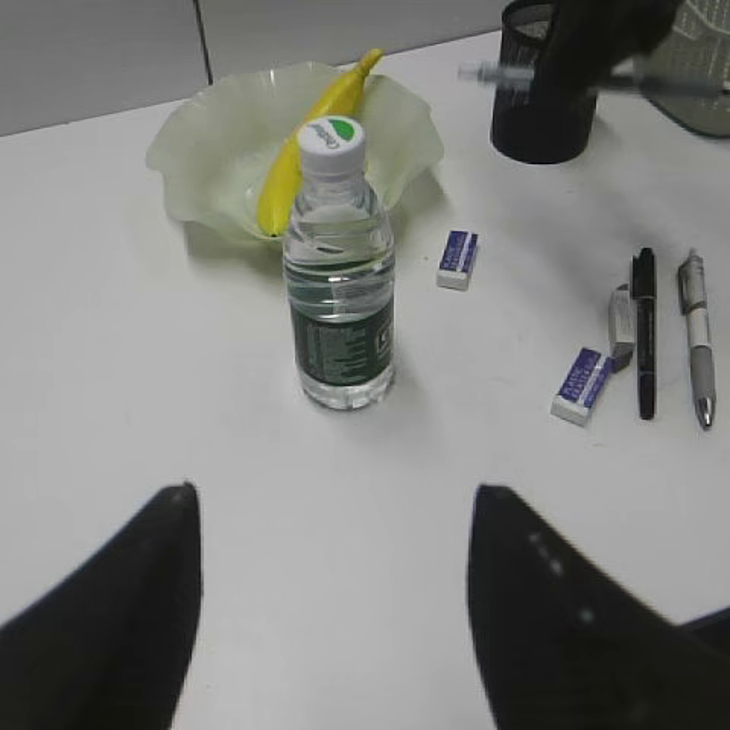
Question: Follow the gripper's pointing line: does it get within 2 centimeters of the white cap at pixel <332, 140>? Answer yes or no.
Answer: no

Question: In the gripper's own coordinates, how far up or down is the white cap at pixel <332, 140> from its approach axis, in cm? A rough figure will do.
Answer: 3 centimeters up

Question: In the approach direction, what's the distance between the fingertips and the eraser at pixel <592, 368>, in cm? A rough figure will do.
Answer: approx. 30 centimeters

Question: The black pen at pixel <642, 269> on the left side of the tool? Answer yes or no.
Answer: no

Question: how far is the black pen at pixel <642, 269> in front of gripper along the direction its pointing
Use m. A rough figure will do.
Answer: approx. 0.37 meters

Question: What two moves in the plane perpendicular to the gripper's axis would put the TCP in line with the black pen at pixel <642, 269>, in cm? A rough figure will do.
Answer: 21 centimeters to the right, 6 centimeters down

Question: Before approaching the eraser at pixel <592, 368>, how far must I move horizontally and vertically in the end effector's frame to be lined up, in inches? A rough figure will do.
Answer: 6 inches to the right, 4 inches down

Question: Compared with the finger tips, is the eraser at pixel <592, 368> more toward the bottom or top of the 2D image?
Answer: top

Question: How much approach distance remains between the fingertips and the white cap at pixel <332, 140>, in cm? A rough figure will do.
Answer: approx. 24 centimeters

